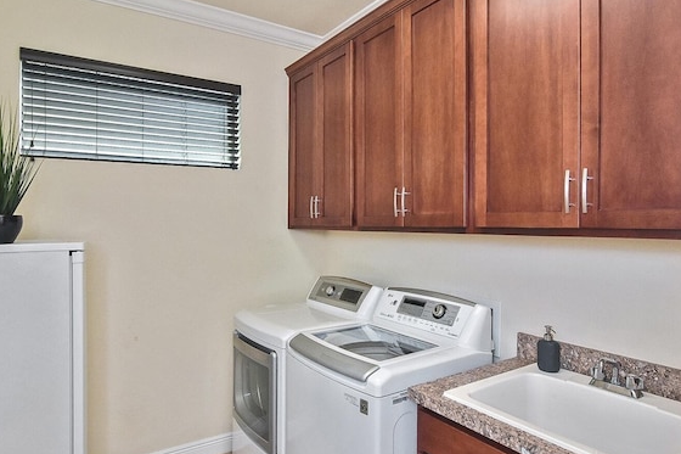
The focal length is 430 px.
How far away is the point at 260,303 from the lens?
8.93ft

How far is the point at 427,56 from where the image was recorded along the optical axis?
1746mm

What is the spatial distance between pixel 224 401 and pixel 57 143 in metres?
1.70

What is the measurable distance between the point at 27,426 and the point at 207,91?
73.7 inches

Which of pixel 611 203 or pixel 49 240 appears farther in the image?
pixel 49 240

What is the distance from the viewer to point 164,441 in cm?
240

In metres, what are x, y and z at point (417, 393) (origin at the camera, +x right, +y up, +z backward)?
(0.25, -0.55, -1.41)

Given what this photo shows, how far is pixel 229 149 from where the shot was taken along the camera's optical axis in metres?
2.65

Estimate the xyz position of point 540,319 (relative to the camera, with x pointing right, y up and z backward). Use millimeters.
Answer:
(796, -369, -1726)

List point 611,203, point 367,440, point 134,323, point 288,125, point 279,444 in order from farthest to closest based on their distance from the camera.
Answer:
point 288,125 → point 134,323 → point 279,444 → point 367,440 → point 611,203

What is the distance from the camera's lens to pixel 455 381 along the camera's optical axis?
149cm

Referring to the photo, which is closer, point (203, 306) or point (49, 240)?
point (49, 240)

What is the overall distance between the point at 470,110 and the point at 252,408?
178 centimetres

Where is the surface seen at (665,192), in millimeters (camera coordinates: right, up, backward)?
(805, 84, -1084)

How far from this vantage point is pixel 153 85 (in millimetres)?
2415

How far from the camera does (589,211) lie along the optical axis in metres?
1.23

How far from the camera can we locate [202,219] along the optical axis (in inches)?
99.0

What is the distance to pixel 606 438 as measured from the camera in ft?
4.49

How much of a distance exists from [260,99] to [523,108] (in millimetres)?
1755

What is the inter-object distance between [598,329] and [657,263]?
30 centimetres

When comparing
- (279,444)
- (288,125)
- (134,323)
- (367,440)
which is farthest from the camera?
(288,125)

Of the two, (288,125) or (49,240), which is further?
(288,125)

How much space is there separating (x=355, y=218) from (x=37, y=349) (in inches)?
56.6
